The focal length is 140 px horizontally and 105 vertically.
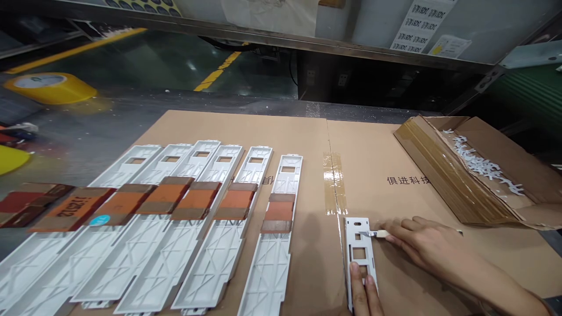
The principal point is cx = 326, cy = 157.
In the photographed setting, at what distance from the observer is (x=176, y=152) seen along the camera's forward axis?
0.31 metres

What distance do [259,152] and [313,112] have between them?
259mm

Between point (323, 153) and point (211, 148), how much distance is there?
0.27 m

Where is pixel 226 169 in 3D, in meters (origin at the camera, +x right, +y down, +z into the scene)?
(-0.214, 0.033, 0.299)

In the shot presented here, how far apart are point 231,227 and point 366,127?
0.47 meters

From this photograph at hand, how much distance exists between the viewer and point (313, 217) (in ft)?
0.87

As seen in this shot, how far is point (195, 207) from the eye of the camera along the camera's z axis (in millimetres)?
230

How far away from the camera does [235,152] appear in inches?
12.83

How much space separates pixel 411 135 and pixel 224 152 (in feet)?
1.58

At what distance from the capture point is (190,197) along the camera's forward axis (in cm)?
23.9

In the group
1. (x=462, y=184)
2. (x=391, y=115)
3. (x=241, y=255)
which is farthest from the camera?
(x=391, y=115)

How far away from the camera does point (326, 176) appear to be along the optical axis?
12.64 inches

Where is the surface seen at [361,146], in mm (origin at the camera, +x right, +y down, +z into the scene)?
(101, -44, 397)

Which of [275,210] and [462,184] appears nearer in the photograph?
[275,210]

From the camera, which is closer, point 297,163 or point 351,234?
point 351,234

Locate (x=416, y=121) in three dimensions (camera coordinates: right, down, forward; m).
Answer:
(0.243, -0.129, 0.376)

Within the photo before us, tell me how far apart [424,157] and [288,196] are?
0.35 m

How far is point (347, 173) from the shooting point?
0.33 meters

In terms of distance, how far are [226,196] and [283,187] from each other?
0.10 metres

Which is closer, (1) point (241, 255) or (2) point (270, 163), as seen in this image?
(1) point (241, 255)

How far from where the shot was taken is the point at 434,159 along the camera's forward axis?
1.105 ft

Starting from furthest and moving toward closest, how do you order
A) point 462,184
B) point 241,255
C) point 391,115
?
point 391,115, point 462,184, point 241,255

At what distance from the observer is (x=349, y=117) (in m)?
0.48
